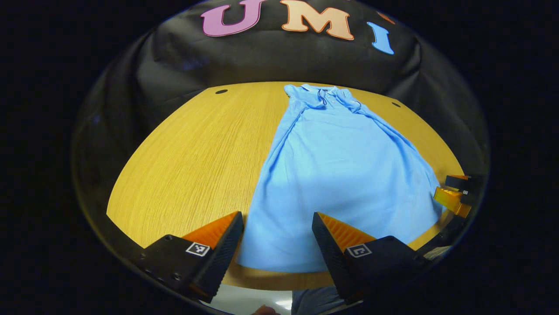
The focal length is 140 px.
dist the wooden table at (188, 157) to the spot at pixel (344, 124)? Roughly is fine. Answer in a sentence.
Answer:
The wooden table at (188, 157) and the spot at pixel (344, 124) are 33cm apart.
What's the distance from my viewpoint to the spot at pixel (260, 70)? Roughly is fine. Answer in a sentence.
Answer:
The depth at the spot at pixel (260, 70) is 51cm.
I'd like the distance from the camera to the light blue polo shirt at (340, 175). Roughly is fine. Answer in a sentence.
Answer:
The camera is separated from the light blue polo shirt at (340, 175) by 18cm.
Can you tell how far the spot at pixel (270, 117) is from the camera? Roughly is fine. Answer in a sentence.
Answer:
In camera coordinates, the spot at pixel (270, 117) has a depth of 30cm.
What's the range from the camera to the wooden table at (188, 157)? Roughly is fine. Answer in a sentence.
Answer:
From where the picture was taken, the wooden table at (188, 157) is about 21cm away.
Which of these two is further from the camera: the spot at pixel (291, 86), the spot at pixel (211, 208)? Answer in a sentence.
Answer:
Of the spot at pixel (291, 86) and the spot at pixel (211, 208), the more remote from the camera is the spot at pixel (291, 86).
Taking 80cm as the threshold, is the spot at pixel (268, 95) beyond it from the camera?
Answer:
no
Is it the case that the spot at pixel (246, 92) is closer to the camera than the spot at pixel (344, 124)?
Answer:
no
